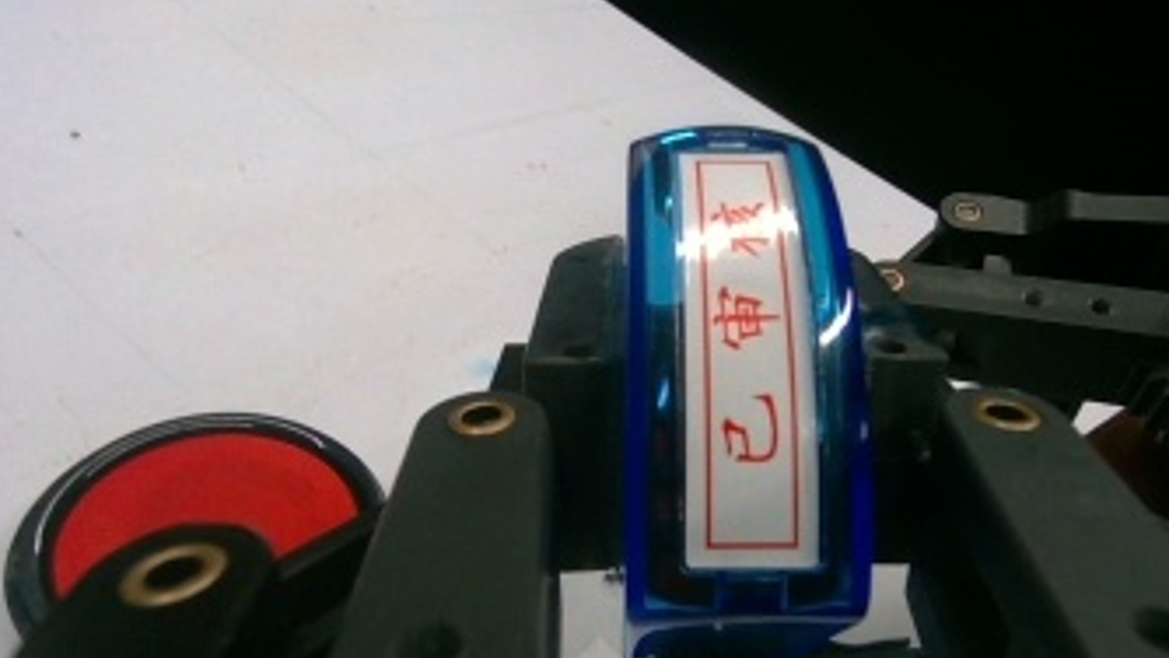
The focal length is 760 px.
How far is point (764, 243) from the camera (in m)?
0.087
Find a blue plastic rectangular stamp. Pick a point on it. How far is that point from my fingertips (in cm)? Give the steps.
Where the fingertips would meet: at (699, 321), depth ≈ 10.8 cm
Blue plastic rectangular stamp: at (743, 376), depth ≈ 8.0 cm
Ahead = object depth − fingertip depth = 8.0 − 10.8 = -2.8 cm
Right of the fingertips ≈ 0.4 cm
Down from the fingertips ≈ 0.7 cm
Total distance = √(ahead² + right² + down²) = √((-2.8)² + 0.4² + 0.7²) = 2.9 cm
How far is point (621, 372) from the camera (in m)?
0.083
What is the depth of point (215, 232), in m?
0.241
